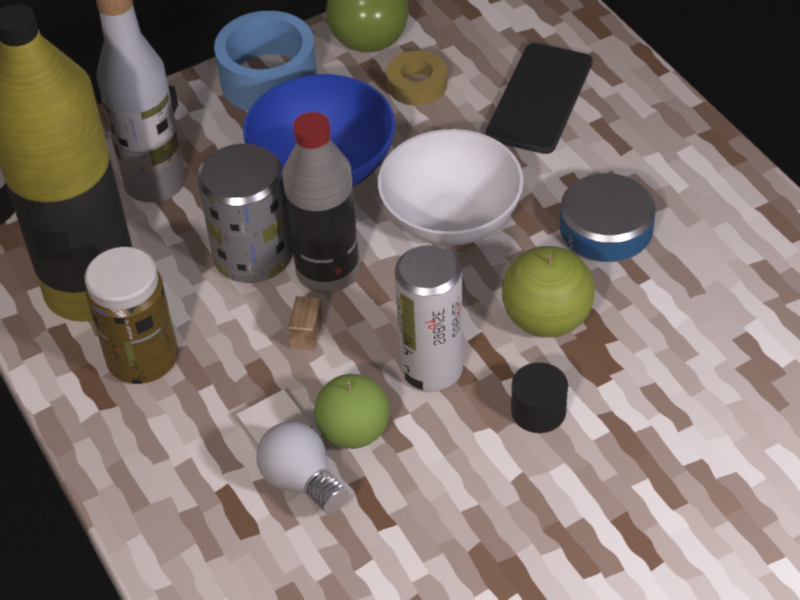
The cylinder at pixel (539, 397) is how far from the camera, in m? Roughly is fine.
I'd estimate 1.3m.

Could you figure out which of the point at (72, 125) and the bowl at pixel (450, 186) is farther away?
I think the bowl at pixel (450, 186).

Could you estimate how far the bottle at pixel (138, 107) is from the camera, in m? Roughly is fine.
1.4m from the camera.

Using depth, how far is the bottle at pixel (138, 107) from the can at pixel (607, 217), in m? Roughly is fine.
My estimate is 0.4m.

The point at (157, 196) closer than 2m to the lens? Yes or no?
yes

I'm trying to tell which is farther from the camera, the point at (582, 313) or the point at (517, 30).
Looks like the point at (517, 30).

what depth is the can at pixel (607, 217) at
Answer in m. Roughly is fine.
Close to 1.4m.

